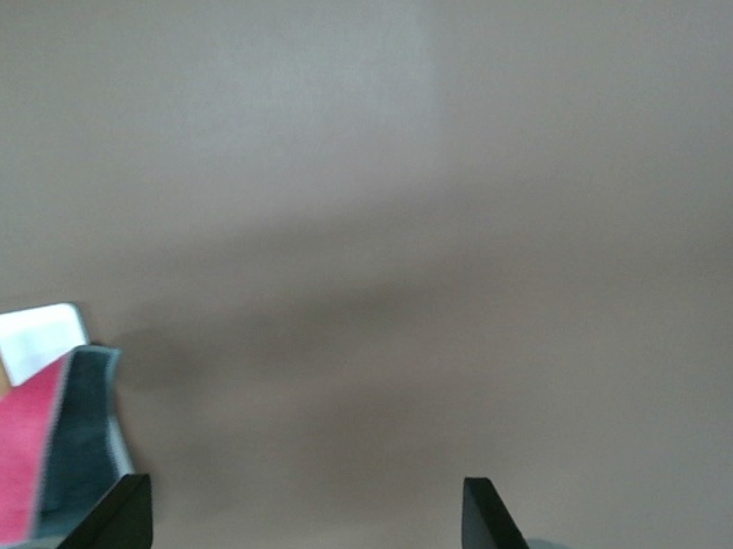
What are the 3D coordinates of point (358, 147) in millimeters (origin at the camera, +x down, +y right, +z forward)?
(-116, -8, 484)

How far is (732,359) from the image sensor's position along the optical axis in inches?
22.69

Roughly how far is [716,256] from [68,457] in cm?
65.3

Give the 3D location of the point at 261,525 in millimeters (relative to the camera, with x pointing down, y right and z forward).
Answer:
(280, -117, 574)

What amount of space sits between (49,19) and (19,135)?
10.1 centimetres

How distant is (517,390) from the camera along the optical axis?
56.1 centimetres

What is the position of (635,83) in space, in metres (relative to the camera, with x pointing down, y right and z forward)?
(-0.175, 0.246, 0.494)

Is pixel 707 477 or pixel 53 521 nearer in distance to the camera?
pixel 53 521

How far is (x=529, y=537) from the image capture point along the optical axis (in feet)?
2.005

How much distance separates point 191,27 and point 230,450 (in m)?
0.410

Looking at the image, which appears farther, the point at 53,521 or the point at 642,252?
the point at 642,252

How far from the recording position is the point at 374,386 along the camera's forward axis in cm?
54.5

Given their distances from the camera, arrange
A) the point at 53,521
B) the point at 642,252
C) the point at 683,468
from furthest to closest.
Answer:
the point at 683,468 > the point at 642,252 > the point at 53,521

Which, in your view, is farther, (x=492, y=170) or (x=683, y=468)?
(x=683, y=468)

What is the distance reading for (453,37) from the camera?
1.539ft

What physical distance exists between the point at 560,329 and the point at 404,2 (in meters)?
0.348

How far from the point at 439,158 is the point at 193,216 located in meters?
0.235

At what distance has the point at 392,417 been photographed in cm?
55.6

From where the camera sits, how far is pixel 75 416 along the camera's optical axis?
0.466m

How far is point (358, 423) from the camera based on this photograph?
554mm

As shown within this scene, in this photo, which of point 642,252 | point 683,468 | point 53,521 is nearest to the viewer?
point 53,521

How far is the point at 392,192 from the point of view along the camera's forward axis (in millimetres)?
497

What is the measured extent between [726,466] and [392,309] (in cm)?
43.7
